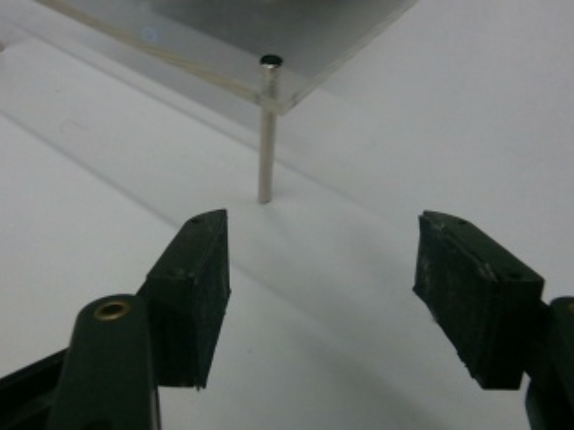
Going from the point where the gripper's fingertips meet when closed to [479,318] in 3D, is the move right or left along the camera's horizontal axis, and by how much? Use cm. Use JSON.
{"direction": "right", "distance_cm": 2.6}

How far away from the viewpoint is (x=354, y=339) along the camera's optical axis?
14.9 centimetres

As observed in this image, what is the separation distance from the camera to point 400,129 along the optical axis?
0.200 m

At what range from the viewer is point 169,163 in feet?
0.644

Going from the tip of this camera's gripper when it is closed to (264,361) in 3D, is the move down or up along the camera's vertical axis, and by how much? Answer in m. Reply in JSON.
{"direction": "down", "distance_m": 0.048}

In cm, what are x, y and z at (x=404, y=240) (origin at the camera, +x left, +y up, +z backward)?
(-5.1, -1.1, -16.8)

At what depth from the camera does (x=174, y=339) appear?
0.232ft

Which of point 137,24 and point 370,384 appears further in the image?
point 137,24

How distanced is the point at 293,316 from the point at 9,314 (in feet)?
0.380

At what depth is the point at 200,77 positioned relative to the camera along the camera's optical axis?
0.745ft

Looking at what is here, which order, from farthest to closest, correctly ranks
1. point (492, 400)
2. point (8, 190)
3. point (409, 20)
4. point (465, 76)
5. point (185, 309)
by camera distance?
point (409, 20) → point (465, 76) → point (8, 190) → point (492, 400) → point (185, 309)

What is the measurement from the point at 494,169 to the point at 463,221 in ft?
0.373

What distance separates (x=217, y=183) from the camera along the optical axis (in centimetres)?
18.8

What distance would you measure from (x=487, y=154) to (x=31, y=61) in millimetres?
272

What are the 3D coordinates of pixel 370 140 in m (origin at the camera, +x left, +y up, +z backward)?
(-0.042, 0.038, -0.197)

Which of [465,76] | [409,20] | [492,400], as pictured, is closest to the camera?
[492,400]

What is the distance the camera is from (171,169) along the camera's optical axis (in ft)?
0.638

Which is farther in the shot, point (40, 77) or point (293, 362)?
point (40, 77)

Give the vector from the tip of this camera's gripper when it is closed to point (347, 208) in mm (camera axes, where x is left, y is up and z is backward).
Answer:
(-18, 9, -65)

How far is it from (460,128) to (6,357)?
22.6 cm

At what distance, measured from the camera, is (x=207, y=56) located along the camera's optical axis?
0.237 m

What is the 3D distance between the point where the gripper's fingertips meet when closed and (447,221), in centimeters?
3.6

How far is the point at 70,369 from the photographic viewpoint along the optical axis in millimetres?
53

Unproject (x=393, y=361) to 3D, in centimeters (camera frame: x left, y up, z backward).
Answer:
(-4.0, -5.4, -14.4)

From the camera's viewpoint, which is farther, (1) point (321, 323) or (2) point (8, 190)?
(2) point (8, 190)

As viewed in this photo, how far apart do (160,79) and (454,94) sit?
0.167 m

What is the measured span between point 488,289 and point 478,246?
0.038 feet
